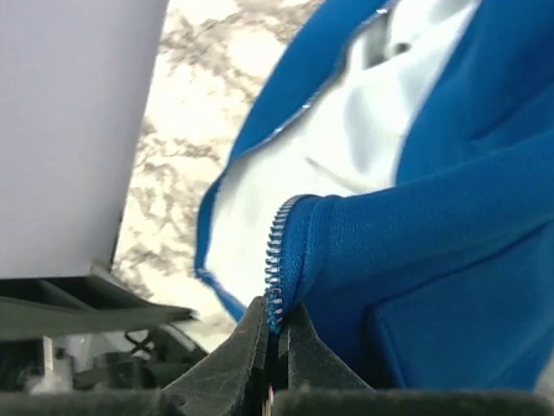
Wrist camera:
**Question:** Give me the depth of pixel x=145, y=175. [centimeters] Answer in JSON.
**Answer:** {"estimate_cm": 70.0}

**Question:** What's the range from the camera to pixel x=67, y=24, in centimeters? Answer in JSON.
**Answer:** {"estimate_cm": 65.6}

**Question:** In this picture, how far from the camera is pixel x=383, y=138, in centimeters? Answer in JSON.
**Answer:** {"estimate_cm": 33.6}

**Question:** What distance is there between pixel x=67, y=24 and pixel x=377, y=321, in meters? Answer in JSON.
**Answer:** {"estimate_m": 0.652}

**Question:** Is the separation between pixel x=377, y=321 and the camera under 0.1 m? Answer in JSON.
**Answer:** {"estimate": false}

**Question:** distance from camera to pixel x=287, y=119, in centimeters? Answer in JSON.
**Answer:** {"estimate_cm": 48.6}

